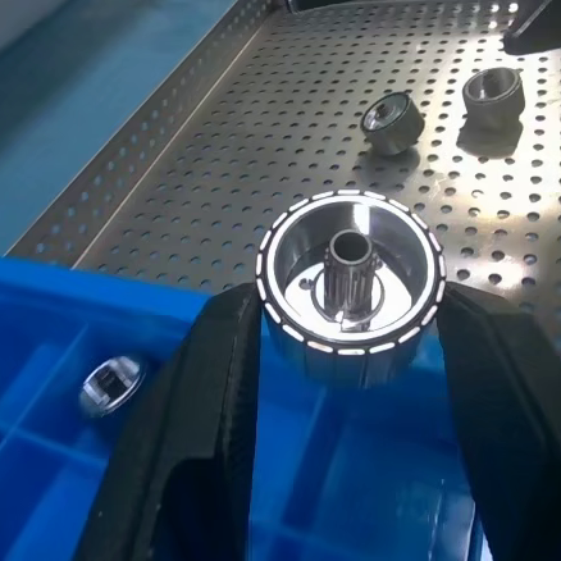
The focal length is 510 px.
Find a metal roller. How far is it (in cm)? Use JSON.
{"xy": [349, 263], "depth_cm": 9.5}
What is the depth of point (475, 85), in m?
0.319
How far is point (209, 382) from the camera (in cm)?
7.2
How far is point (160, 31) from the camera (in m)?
0.546
